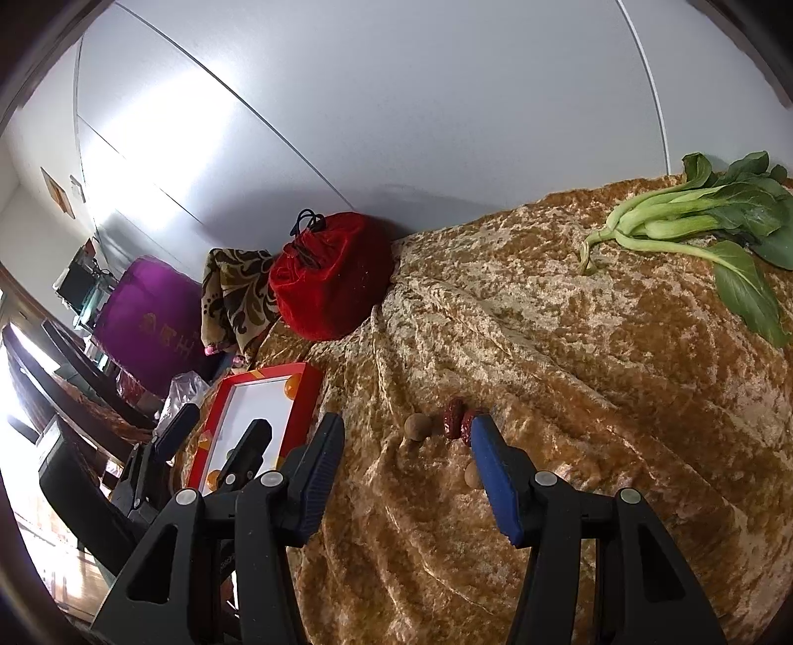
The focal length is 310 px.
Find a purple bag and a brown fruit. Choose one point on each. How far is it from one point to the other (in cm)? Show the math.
Purple bag: at (147, 328), depth ≈ 45.7 cm
Brown fruit: at (452, 415), depth ≈ 22.3 cm
Difference across the image ≈ 56.7 cm
Depth difference = 45.7 − 22.3 = 23.4 cm
Straight-line distance = √(difference across the image² + depth difference²) = √(56.7² + 23.4²) = 61.3 cm
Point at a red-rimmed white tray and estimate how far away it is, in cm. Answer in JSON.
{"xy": [246, 397], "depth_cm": 44.2}
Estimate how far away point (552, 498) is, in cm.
6.5
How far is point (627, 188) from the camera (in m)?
0.211
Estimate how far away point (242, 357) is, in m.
0.489
